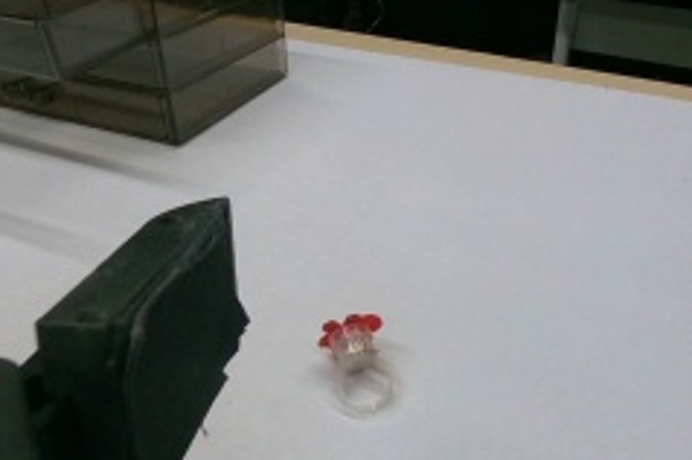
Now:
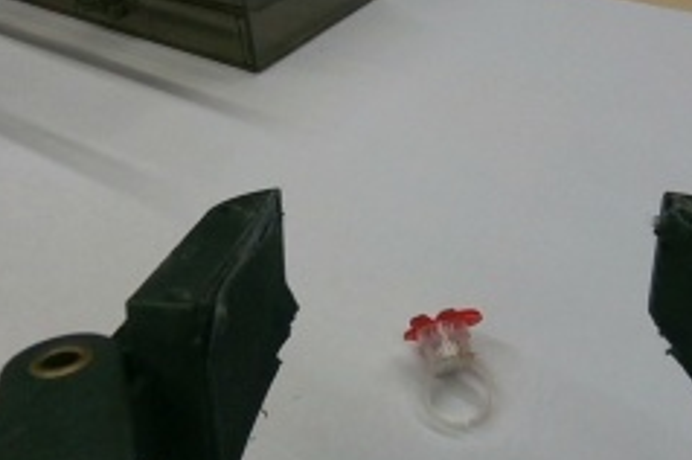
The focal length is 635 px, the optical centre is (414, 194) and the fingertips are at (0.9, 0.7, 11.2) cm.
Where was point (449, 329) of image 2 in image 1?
[355, 332]
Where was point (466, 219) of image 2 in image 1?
[368, 253]
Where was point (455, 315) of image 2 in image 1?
[359, 320]
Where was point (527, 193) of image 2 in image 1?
[421, 229]
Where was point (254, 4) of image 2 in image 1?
[175, 85]
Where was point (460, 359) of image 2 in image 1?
[365, 355]
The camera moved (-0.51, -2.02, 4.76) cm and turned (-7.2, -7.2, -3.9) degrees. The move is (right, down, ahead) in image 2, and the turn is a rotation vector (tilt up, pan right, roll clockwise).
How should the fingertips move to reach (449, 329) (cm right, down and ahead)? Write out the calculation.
In image 1: (355, 332)
Lens distortion: small
Without the rotation = (355, 332) rotated by (7.2, 7.2, 3.9) degrees = (429, 248)
Parallax in y = 248 - 329 = -81 px
Pixels from centre = 248 - 194 = 54 px
Depth = (focal length * move down - pixels from centre * move ahead) / parallax = (635 * (-2.02) - 54 * 4.76) / (-81) = (-1282.7 - 257.04) / (-81) = -1539.74 / (-81) = 19.0 cm
Right of the camera = (x - centre x) * depth / focal length = (449 - 414) * 19.0 / 635 = 1.0 cm
Down from the camera = (y - centre y) * depth / focal length = (329 - 194) * 19.0 / 635 = 4.0 cm
Offset = (right, down, depth) - fingertips = (1.0, 4.0, 19.0) - (0.9, 0.7, 11.2) = (0.1, 3.3, 7.8) cm
Between the fingers? no
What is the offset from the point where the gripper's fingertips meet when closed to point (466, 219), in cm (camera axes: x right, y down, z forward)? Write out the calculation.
In image 1: (368, 253)
Lens distortion: small
Without the rotation = (368, 253) rotated by (7.2, 7.2, 3.9) degrees = (447, 172)
Parallax in y = 172 - 219 = -47 px
Pixels from centre = 172 - 194 = -22 px
Depth = (focal length * move down - pixels from centre * move ahead) / parallax = (635 * (-2.02) - (-22) * 4.76) / (-47) = (-1282.7 - (-104.72)) / (-47) = -1177.98 / (-47) = 25.1 cm
Right of the camera = (x - centre x) * depth / focal length = (466 - 414) * 25.1 / 635 = 2.1 cm
Down from the camera = (y - centre y) * depth / focal length = (219 - 194) * 25.1 / 635 = 1.0 cm
Offset = (right, down, depth) - fingertips = (2.1, 1.0, 25.1) - (0.9, 0.7, 11.2) = (1.2, 0.3, 13.9) cm
Between the fingers? no
